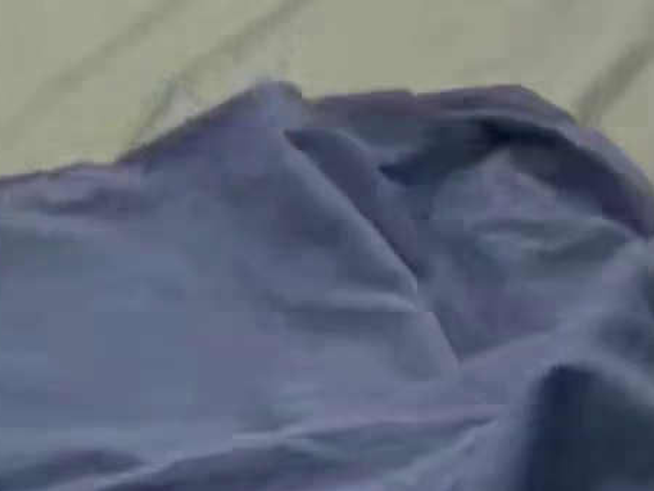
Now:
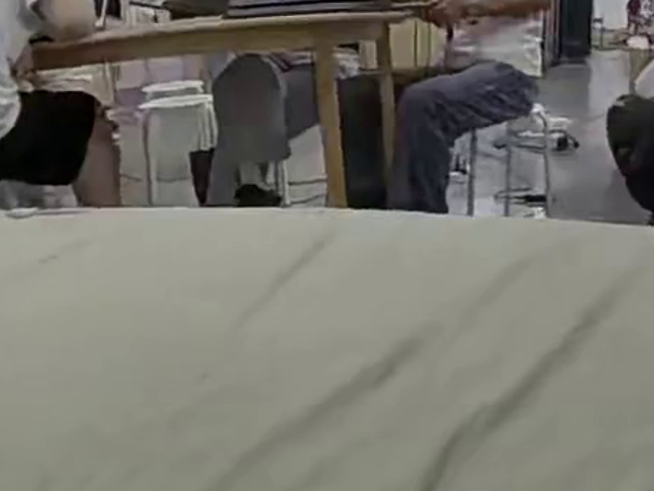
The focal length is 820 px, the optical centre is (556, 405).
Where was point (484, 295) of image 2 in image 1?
out of view
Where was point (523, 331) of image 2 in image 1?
out of view
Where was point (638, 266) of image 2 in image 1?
out of view
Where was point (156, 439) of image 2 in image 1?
out of view
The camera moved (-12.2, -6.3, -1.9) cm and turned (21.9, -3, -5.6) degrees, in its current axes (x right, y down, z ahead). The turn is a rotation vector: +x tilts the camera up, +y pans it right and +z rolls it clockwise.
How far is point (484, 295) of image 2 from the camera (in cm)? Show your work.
In image 1: out of view, so can't triangulate
Depth by eye: about 78.7 cm
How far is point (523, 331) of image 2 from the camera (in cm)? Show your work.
In image 1: out of view, so can't triangulate
Depth by eye: about 71.1 cm
